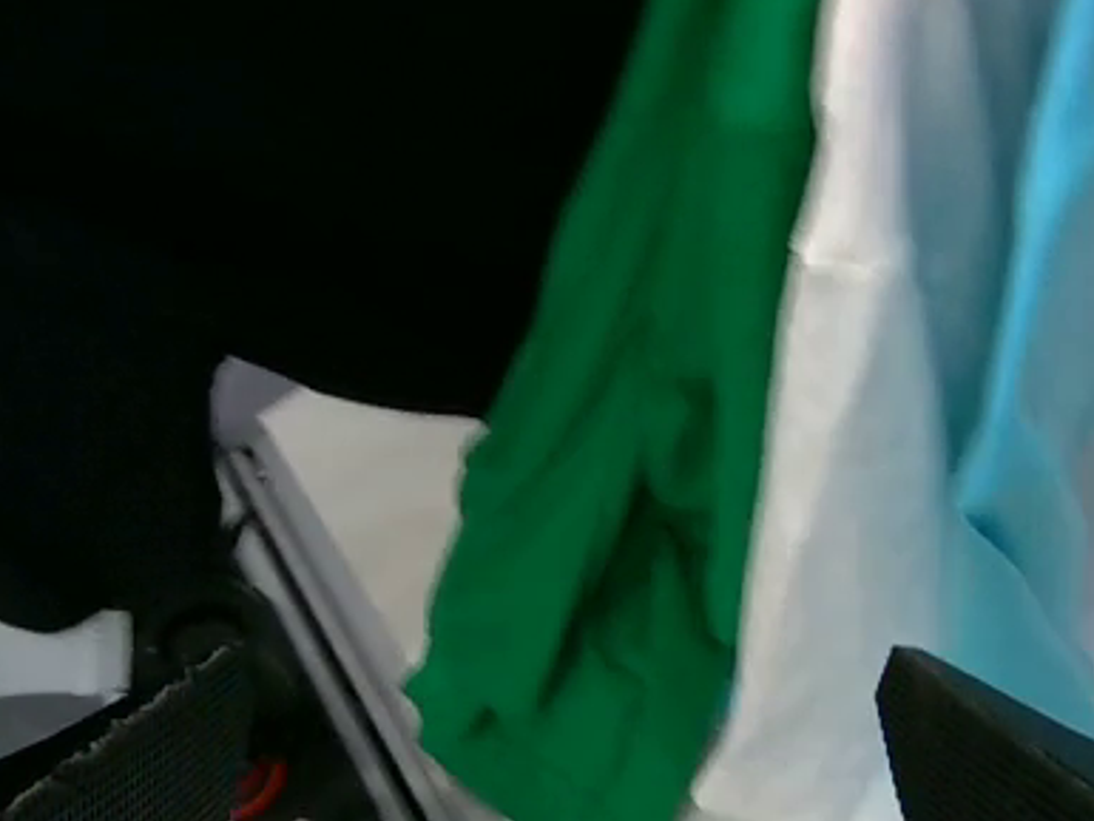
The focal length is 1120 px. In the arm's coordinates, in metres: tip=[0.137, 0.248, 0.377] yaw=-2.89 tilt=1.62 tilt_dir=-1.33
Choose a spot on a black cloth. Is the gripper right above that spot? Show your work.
Black cloth: at (38, 123)
Spot straight below the gripper: below the picture
Offset right in the picture ≈ -0.175 m
Offset up in the picture ≈ 0.247 m
Picture right, in the arm's axes = (cos(yaw), sin(yaw)) = (cos(-2.89), sin(-2.89)) = (-0.969, -0.249)
Picture up, in the arm's axes = (-sin(yaw), cos(yaw)) = (0.249, -0.969)
Move = offset right × picture right + offset up × picture up = -0.175 × (-0.969, -0.249) + 0.247 × (0.249, -0.969) = (0.231, -0.196) m
Target = tip + move = (0.137, 0.248) + (0.231, -0.196) = (0.368, 0.052) m
Length of the move = √(0.231² + (-0.196)²) = 0.303 m
Lined up (within 0.02 m)? 0.303 ≥ 0.02, so no
